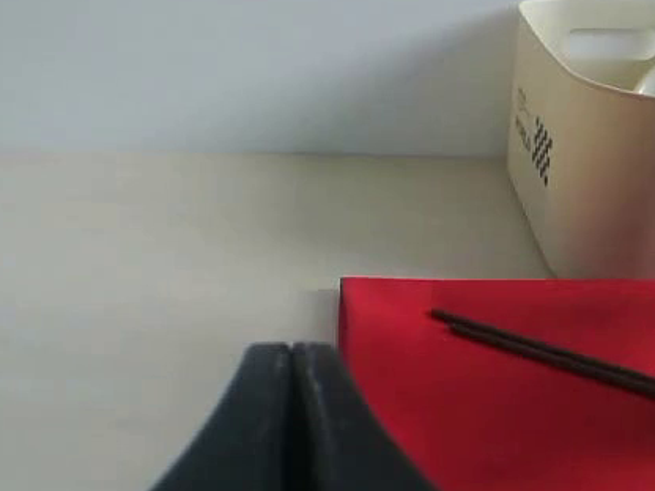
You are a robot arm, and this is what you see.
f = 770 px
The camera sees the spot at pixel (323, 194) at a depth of 0.632 meters.
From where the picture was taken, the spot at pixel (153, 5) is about 0.631 meters away.
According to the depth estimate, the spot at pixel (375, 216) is 0.601 meters from the camera.
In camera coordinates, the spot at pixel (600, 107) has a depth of 0.456 meters.
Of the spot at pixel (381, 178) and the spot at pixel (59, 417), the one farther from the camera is the spot at pixel (381, 178).
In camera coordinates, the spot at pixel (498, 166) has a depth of 0.689 meters.
